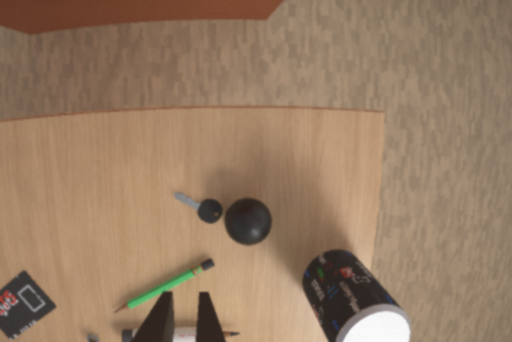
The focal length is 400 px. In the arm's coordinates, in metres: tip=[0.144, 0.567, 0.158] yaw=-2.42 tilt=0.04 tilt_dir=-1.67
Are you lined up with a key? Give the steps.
Key: at (203, 207)
Where the gripper would land: (195, 180)
Gap right in the image: about 0.007 m
Gap up in the image: about -0.025 m
Image right, in the arm's axes = (cos(yaw), sin(yaw)) = (cos(-2.42), sin(-2.42)) = (-0.751, -0.661)
Image up, in the arm's axes = (-sin(yaw), cos(yaw)) = (0.661, -0.751)
Move = gap right * image right + gap up * image up = 0.007 * (-0.751, -0.661) + (-0.025) * (0.661, -0.751) = (-0.022, 0.014) m
Goal = tip + move = (0.144, 0.567) + (-0.022, 0.014) = (0.122, 0.581) m
Distance to move = sqrt((-0.022)^2 + 0.014^2) = 0.026 m
Lined up (within 0.02 m)? 0.026 >= 0.02, so no
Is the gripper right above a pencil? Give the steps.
Pencil: at (167, 284)
Where the gripper would land: (195, 180)
Gap right in the image: about -0.029 m
Gap up in the image: about -0.101 m
Image right, in the arm's axes = (cos(yaw), sin(yaw)) = (cos(-2.42), sin(-2.42)) = (-0.751, -0.661)
Image up, in the arm's axes = (-sin(yaw), cos(yaw)) = (0.661, -0.751)
Move = gap right * image right + gap up * image up = -0.029 * (-0.751, -0.661) + (-0.101) * (0.661, -0.751) = (-0.045, 0.095) m
Goal = tip + move = (0.144, 0.567) + (-0.045, 0.095) = (0.099, 0.662) m
Distance to move = sqrt((-0.045)^2 + 0.095^2) = 0.105 m
Lined up (within 0.02 m)? 0.105 >= 0.02, so no
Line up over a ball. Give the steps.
Ball: at (248, 222)
Where the gripper would land: (195, 180)
Gap right in the image: about 0.044 m
Gap up in the image: about -0.027 m
Image right, in the arm's axes = (cos(yaw), sin(yaw)) = (cos(-2.42), sin(-2.42)) = (-0.751, -0.661)
Image up, in the arm's axes = (-sin(yaw), cos(yaw)) = (0.661, -0.751)
Move = gap right * image right + gap up * image up = 0.044 * (-0.751, -0.661) + (-0.027) * (0.661, -0.751) = (-0.051, -0.009) m
Goal = tip + move = (0.144, 0.567) + (-0.051, -0.009) = (0.093, 0.558) m
Distance to move = sqrt((-0.051)^2 + (-0.009)^2) = 0.052 m
Lined up before moving (within 0.02 m)? 0.052 >= 0.02, so no
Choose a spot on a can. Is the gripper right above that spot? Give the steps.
Can: at (355, 313)
Where the gripper would land: (195, 180)
Gap right in the image: about 0.118 m
Gap up in the image: about -0.075 m
Image right, in the arm's axes = (cos(yaw), sin(yaw)) = (cos(-2.42), sin(-2.42)) = (-0.751, -0.661)
Image up, in the arm's axes = (-sin(yaw), cos(yaw)) = (0.661, -0.751)
Move = gap right * image right + gap up * image up = 0.118 * (-0.751, -0.661) + (-0.075) * (0.661, -0.751) = (-0.138, -0.022) m
Goal = tip + move = (0.144, 0.567) + (-0.138, -0.022) = (0.006, 0.545) m
Distance to move = sqrt((-0.138)^2 + (-0.022)^2) = 0.140 m
Lined up (within 0.02 m)? 0.140 >= 0.02, so no
